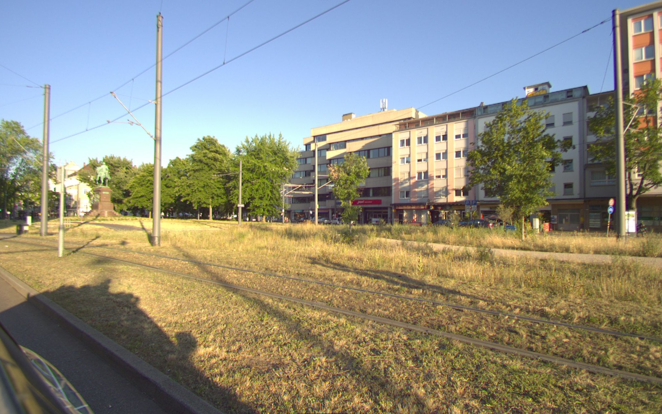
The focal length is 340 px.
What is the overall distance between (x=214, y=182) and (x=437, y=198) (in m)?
40.6

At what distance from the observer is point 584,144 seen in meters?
43.1

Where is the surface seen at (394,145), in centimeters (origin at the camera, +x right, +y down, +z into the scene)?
(1222, -1041, 6106)

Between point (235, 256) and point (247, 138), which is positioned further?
point (247, 138)

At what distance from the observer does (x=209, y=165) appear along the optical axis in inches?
2532

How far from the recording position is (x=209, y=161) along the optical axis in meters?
63.8

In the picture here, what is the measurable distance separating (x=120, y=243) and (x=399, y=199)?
47.7m

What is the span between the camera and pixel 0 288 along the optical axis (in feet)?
23.5

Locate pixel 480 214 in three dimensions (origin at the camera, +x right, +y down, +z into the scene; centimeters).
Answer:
(2316, 130, 5140)

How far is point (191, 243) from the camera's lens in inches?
796

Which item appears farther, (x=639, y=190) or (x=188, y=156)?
(x=188, y=156)

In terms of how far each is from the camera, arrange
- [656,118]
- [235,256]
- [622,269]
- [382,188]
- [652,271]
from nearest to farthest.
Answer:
1. [652,271]
2. [622,269]
3. [235,256]
4. [656,118]
5. [382,188]

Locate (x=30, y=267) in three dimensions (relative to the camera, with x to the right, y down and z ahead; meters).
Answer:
(-8.20, 1.65, 9.56)

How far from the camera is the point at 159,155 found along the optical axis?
1712 cm

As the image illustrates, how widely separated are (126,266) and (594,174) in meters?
51.4

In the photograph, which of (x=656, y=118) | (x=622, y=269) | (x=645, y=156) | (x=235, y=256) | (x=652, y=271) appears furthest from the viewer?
(x=656, y=118)

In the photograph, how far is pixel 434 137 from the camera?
56614mm

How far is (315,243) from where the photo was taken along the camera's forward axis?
17.8m

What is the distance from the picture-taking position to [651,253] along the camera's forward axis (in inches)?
477

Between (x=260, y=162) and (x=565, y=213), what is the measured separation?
45.3 meters

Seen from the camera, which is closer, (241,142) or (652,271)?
(652,271)

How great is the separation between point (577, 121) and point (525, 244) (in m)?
38.0

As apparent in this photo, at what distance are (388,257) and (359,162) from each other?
6586 millimetres
